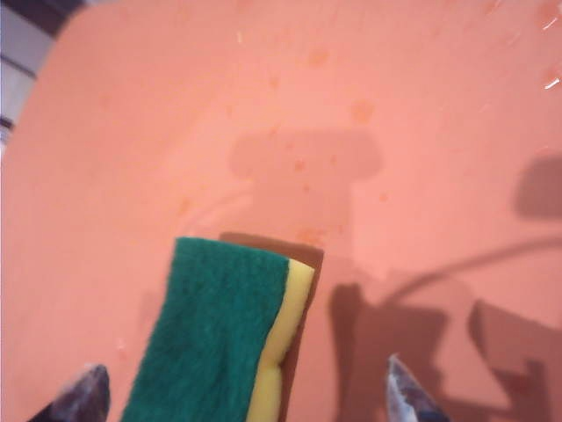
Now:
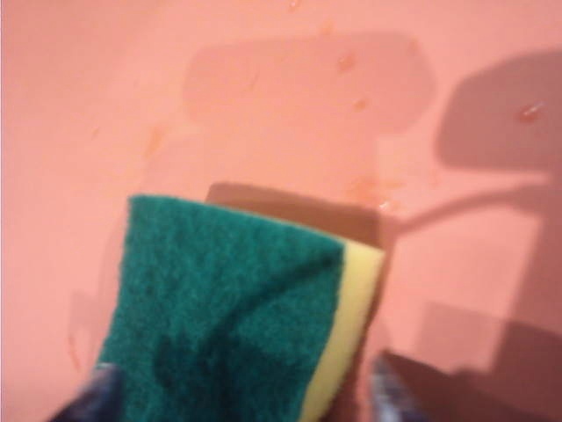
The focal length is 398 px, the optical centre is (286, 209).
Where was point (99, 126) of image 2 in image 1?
[148, 195]
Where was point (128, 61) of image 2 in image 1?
[170, 155]
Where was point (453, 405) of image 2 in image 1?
[346, 347]
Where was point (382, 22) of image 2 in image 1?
[318, 146]
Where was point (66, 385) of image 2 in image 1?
[114, 368]
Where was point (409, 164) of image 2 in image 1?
[329, 222]
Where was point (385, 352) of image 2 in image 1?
[314, 323]
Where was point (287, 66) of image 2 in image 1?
[268, 166]
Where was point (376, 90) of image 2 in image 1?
[314, 182]
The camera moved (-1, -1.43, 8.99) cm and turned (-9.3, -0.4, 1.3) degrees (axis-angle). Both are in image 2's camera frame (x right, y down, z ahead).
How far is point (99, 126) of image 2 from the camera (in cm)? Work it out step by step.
Same point in image 1: (148, 195)
Lens distortion: small
Corrected for the turn = (148, 195) rotated by (9.3, 0.4, -1.3) degrees = (148, 133)
Shift in x = 148 - 99 = 49 px
Pixels from centre = 148 - 286 = -138 px
Depth = (focal length * move right - pixels from centre * move ahead) / shift = (398 * (-1) - (-138) * 8.99) / 49 = (-398 - (-1240.62)) / 49 = 842.62 / 49 = 17.2 cm
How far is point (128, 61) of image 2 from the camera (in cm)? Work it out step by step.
Same point in image 1: (170, 155)
Lens distortion: small
Corrected for the turn = (170, 155) rotated by (9.3, 0.4, -1.3) degrees = (167, 90)
Shift in x = 167 - 128 = 39 px
Pixels from centre = 167 - 286 = -119 px
Depth = (focal length * move right - pixels from centre * move ahead) / shift = (398 * (-1) - (-119) * 8.99) / 39 = (-398 - (-1069.81)) / 39 = 671.81 / 39 = 17.2 cm
